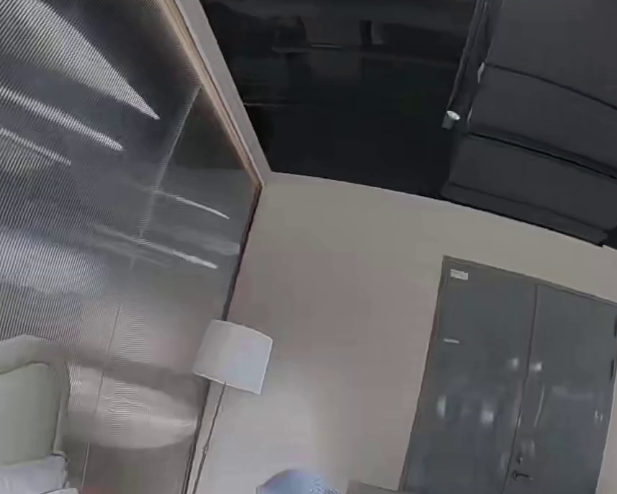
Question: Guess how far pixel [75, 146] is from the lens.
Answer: 1.21 metres

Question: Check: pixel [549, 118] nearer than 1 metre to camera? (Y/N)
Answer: N

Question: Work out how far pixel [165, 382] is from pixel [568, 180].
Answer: 2.65 metres

